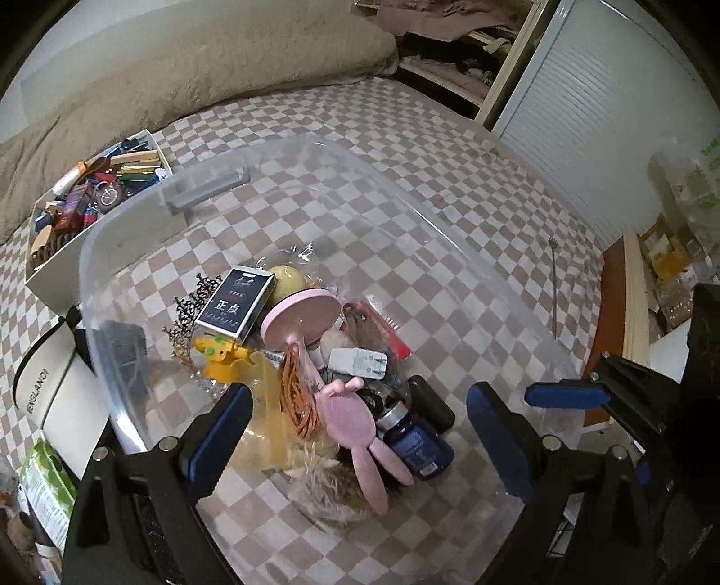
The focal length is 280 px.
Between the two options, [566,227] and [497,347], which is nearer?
[497,347]

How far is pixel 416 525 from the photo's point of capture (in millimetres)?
255

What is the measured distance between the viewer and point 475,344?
38.7 cm

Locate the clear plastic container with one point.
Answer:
(450,251)

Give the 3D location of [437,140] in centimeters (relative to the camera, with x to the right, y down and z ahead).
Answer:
(22.8, -48.3, 66.2)

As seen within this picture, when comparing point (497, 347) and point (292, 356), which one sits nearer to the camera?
point (292, 356)

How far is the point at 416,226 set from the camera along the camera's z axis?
0.740 feet

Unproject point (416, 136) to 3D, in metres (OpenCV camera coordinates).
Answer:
(0.163, -0.481, 0.649)

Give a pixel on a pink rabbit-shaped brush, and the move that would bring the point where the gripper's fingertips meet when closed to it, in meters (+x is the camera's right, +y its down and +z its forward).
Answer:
(355,427), offset (-0.002, 0.077, 0.115)

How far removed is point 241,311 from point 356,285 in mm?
178

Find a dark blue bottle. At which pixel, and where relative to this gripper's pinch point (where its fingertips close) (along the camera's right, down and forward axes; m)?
(416,439), offset (0.060, 0.097, 0.124)

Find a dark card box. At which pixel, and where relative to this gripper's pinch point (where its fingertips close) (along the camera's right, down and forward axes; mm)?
[236, 303], offset (-127, -40, 143)

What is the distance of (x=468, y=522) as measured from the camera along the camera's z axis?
0.260 metres

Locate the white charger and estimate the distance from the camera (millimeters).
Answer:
[357,362], 274 millimeters

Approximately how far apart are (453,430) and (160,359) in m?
0.394

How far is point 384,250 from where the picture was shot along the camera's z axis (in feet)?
1.435

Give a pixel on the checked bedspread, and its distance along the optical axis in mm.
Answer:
(428, 149), 626 mm

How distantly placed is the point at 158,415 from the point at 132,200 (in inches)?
9.75

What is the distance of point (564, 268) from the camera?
0.505 m

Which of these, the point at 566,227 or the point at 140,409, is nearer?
the point at 140,409

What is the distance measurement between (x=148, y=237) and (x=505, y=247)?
2.171ft

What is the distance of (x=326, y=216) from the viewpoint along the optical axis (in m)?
0.448

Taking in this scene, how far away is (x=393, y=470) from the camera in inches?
9.38
